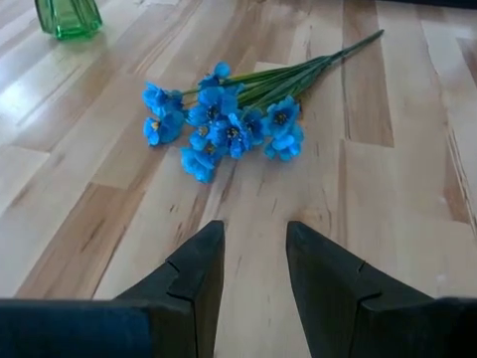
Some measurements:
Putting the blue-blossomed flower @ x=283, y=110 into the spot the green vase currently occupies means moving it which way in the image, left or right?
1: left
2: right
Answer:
1: left
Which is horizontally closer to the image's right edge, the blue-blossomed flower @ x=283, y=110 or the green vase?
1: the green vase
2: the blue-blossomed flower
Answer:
2: the blue-blossomed flower
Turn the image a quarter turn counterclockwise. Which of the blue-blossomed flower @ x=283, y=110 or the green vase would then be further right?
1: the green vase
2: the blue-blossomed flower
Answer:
2: the blue-blossomed flower
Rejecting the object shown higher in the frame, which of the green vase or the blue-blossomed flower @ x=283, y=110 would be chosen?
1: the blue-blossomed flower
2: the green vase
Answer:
1: the blue-blossomed flower
